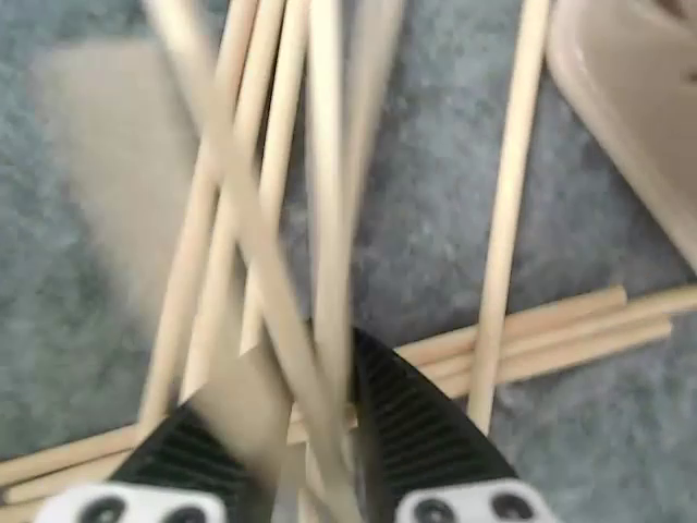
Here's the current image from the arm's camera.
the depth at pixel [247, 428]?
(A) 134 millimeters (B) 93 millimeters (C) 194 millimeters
B
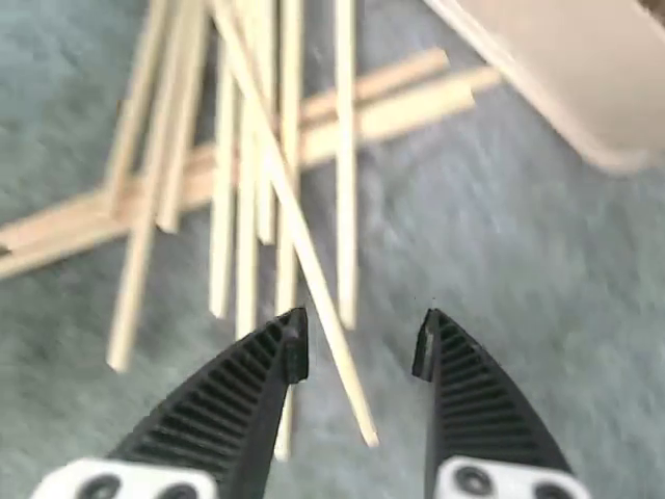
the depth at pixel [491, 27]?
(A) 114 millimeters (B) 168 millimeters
B
